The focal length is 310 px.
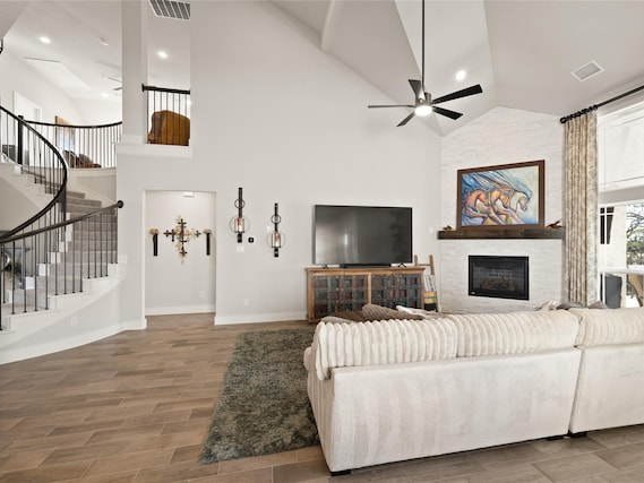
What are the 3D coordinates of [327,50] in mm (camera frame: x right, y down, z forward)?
(116, -3539, 5724)

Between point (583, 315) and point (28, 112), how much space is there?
1125 centimetres

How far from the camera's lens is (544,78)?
457cm

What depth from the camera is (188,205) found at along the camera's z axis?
614 centimetres

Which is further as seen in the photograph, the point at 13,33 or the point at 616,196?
the point at 13,33

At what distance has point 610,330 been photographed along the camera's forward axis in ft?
6.67

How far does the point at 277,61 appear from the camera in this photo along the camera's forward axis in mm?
5611

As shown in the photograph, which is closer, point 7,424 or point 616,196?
point 7,424

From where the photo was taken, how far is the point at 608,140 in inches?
181

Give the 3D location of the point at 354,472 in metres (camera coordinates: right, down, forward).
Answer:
(0.20, 1.37, 1.83)

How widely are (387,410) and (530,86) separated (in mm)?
5529

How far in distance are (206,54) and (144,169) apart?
221 cm

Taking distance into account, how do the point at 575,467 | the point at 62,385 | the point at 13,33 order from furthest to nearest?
the point at 13,33
the point at 62,385
the point at 575,467

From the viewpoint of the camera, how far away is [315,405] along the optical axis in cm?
217

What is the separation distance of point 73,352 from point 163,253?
7.76 ft

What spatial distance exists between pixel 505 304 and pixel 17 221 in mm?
8395

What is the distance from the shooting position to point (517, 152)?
17.9ft

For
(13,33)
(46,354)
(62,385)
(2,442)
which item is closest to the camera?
(2,442)

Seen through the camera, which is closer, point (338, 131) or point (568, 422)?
point (568, 422)

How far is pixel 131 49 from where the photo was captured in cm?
512

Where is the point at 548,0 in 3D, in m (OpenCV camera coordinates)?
(2.61, -2.77, 3.45)

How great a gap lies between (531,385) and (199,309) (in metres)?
5.68

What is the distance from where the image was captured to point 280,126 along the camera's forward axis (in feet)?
18.2
